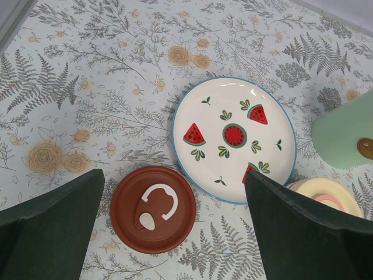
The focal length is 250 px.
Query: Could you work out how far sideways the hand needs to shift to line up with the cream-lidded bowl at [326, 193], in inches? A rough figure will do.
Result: Right: 8 inches
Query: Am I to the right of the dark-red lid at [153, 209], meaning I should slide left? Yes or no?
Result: Yes
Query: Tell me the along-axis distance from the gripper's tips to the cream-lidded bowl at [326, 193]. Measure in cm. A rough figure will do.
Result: 8 centimeters
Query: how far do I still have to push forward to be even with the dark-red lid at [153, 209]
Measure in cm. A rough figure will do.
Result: 6 centimeters
